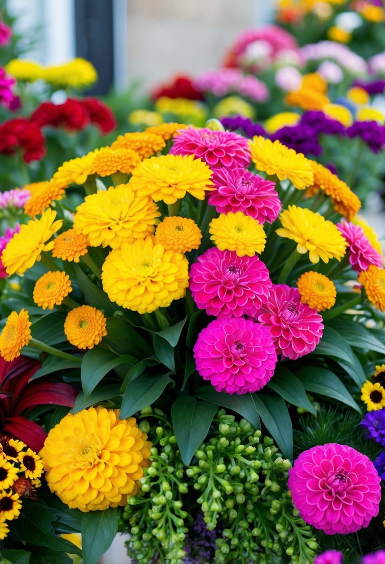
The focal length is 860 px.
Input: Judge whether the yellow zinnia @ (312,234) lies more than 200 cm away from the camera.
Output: no
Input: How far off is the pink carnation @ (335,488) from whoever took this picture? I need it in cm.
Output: 71.1 cm
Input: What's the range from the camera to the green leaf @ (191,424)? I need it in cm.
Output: 75.6 cm
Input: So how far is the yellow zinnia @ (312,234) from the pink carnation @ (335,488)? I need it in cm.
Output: 22.2 cm
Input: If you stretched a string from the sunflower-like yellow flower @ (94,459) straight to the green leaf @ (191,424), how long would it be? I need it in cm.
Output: 8.8 cm
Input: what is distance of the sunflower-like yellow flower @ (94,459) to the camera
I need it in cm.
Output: 73.3 cm
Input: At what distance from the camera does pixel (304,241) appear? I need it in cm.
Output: 77.5 cm
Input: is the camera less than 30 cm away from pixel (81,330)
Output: no
